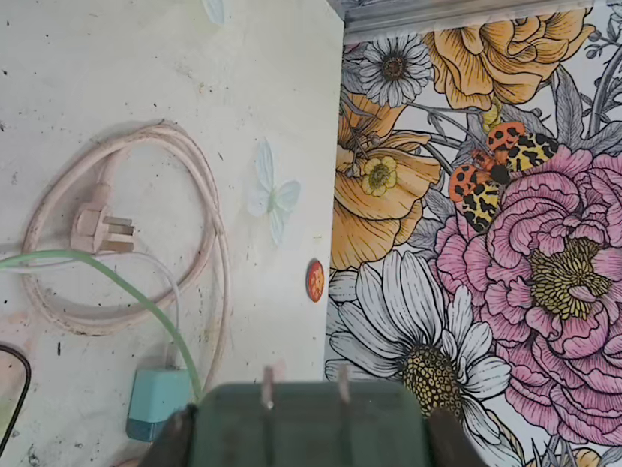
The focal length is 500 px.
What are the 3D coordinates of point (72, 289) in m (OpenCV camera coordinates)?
(-0.162, 0.032, 0.352)

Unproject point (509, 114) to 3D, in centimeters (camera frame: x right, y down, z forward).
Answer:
(28.1, -16.2, 70.2)

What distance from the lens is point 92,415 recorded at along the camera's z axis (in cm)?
37.6

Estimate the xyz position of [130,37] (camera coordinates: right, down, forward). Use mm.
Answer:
(-142, -146, 381)

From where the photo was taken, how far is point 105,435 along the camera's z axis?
38.8 cm

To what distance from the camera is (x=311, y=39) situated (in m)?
0.652

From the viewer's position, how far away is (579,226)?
653 millimetres

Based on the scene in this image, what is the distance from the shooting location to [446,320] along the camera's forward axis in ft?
2.375

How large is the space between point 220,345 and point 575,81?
556 millimetres

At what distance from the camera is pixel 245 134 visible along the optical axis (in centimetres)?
52.7

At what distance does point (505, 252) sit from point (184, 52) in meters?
0.487

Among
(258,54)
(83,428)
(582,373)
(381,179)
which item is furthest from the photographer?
(381,179)

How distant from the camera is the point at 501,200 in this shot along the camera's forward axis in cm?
70.1

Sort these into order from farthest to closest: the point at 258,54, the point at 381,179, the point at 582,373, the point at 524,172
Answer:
1. the point at 381,179
2. the point at 524,172
3. the point at 582,373
4. the point at 258,54

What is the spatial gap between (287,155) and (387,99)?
0.265 m

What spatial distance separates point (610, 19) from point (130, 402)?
2.322 ft

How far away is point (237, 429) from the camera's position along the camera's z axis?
90mm

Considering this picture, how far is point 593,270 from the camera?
643 millimetres

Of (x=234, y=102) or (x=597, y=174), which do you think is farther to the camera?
(x=597, y=174)

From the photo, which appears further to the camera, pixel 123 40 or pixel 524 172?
pixel 524 172

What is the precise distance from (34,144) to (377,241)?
21.27 inches

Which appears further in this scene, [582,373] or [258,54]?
[582,373]

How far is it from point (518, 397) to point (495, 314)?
96mm
